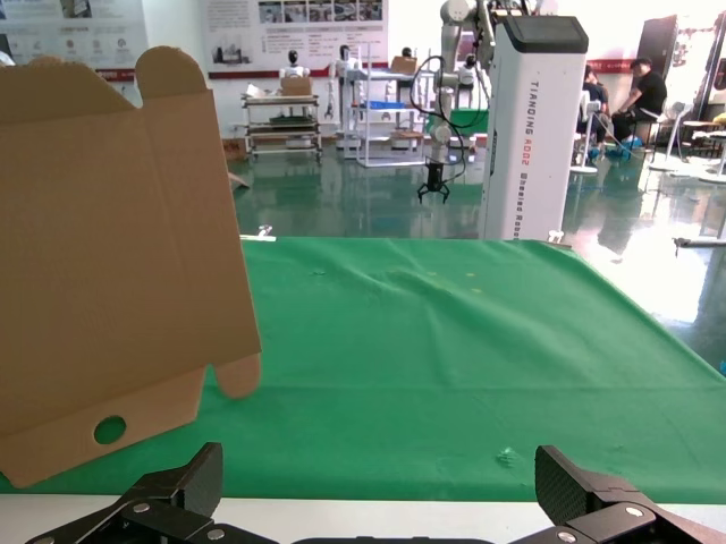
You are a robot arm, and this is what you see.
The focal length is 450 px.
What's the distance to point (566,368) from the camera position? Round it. About 46 cm.
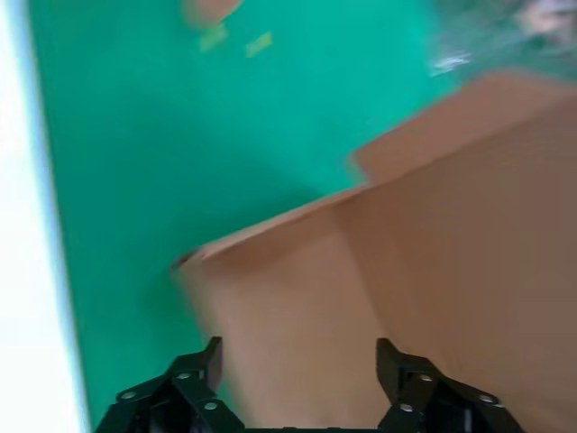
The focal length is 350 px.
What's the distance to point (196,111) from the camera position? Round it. About 30 cm.
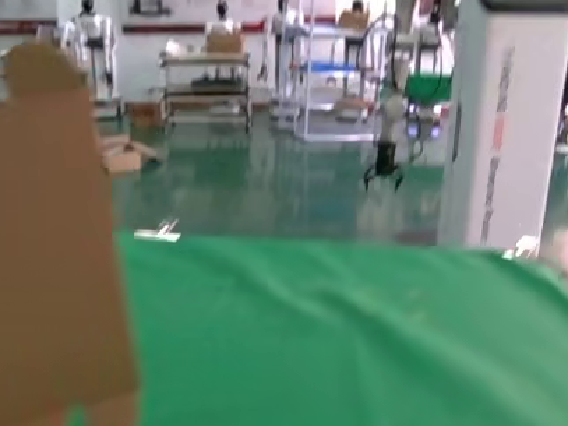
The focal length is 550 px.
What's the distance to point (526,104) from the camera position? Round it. About 130 cm.
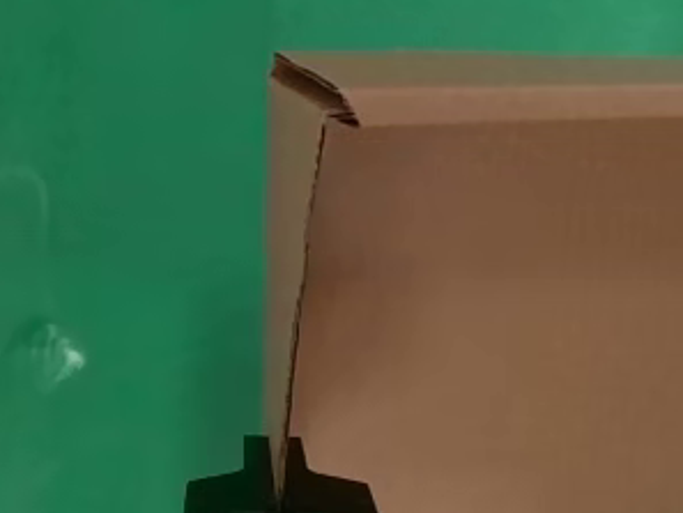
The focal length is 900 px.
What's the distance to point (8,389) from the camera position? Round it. About 26 cm.
